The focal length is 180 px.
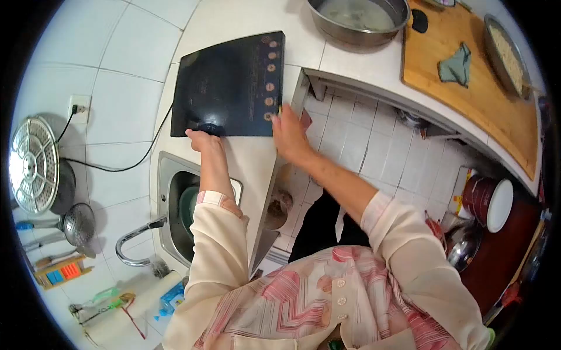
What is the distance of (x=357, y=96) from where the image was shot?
1.064 meters

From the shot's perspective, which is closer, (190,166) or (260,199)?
(260,199)

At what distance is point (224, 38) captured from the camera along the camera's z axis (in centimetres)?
47.7

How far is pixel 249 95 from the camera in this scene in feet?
1.292

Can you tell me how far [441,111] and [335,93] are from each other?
841 millimetres

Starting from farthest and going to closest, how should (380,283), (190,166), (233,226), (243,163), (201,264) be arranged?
(190,166) > (243,163) > (233,226) > (201,264) > (380,283)

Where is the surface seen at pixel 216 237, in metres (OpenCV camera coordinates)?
(-0.108, 0.113, 0.261)

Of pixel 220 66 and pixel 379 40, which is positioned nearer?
pixel 379 40

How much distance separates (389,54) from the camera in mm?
348

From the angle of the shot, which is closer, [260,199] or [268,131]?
[268,131]

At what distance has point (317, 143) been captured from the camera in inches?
47.22

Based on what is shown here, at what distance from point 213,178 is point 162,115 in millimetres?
499

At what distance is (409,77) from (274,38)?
34.9cm

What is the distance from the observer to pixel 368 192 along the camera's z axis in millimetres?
264

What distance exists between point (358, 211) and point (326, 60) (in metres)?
0.377

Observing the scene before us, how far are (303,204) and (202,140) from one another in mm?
1024

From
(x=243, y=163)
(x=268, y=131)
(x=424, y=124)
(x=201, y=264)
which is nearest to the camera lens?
(x=201, y=264)

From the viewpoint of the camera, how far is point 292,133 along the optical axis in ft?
1.090

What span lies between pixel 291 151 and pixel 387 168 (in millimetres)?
1033

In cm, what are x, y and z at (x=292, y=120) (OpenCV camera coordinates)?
(1.8, -9.2, 34.3)

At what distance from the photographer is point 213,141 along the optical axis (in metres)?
0.400

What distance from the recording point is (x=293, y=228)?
4.371 feet

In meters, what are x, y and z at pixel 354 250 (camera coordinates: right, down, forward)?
(0.132, 0.155, 0.289)
